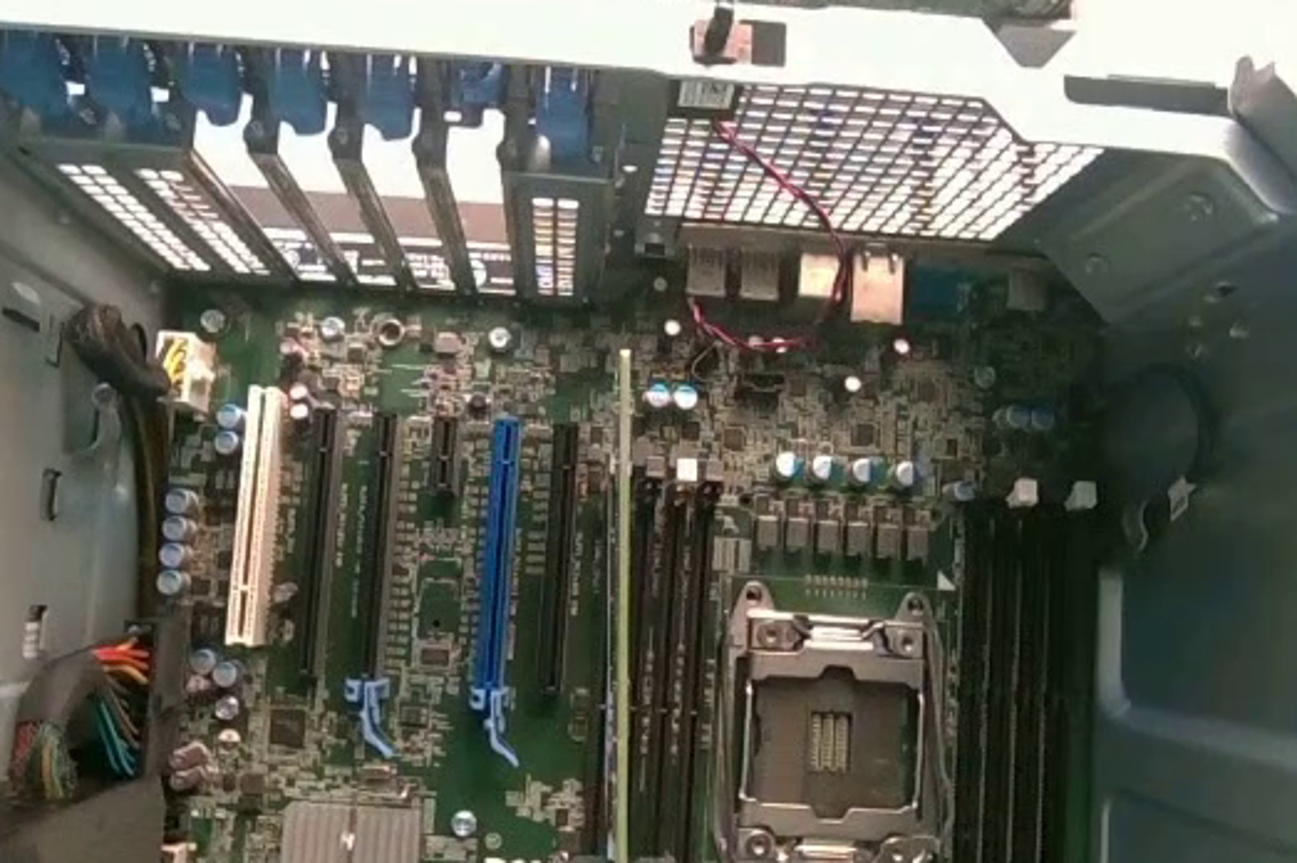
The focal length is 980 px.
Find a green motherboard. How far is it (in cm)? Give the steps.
Location: (368, 824)
Opposite edges: (195, 646), (1004, 653)
Size in the image = √((1004 - 195)² + (653 - 646)²) = 809 px
Physical size ≈ 27.6 cm
Distance = focal length × physical size / size in the image = 980 × 27.6 / 809 = 33.4 cm
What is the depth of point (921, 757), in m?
0.327
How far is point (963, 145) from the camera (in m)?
0.248
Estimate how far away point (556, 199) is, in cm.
24.7
